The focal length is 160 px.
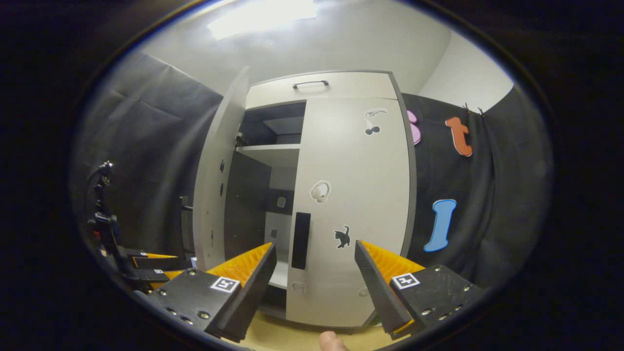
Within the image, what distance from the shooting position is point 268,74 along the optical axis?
117.9cm

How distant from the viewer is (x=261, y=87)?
1.348ft

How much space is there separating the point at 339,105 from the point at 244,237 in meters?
0.53

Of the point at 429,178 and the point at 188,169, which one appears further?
the point at 188,169

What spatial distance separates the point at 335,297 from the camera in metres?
0.25

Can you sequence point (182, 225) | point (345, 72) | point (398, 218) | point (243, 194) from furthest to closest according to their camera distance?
point (182, 225) > point (243, 194) > point (345, 72) > point (398, 218)

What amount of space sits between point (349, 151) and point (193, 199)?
2.660 feet

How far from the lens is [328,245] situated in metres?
0.28

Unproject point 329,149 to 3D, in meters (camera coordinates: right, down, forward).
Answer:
(0.033, -0.069, 0.314)

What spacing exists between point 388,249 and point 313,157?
0.858 feet

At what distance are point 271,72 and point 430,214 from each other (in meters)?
1.74

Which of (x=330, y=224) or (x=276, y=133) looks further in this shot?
(x=276, y=133)

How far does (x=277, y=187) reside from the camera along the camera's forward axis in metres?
0.63

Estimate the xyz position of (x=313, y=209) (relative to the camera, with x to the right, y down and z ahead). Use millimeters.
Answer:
(0, 67, 301)

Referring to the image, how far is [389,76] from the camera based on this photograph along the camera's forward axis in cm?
31.6

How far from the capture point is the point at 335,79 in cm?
35.0

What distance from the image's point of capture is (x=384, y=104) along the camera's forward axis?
0.978 feet

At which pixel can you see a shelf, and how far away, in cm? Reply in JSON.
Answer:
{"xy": [270, 152], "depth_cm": 41.3}
